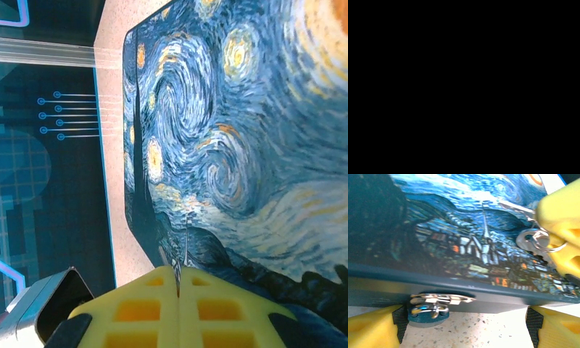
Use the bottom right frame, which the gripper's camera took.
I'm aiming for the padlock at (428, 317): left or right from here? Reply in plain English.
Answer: The side of the gripper that the padlock at (428, 317) is on is the left.
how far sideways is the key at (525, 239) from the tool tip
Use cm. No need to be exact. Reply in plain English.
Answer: The TCP must translate sideways to align with the key at (525, 239), by 3 cm right.
